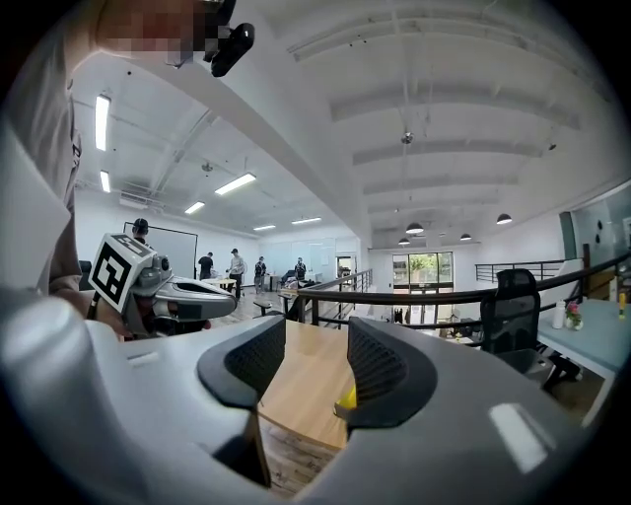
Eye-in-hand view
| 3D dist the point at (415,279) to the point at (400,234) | 2.23 m |
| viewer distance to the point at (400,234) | 6.52 m |
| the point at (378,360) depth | 0.06 m |
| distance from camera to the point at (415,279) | 5.96 m |
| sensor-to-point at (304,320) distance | 1.32 m |
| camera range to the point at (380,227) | 6.76 m |
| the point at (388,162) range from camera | 3.20 m |
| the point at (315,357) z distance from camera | 0.68 m |
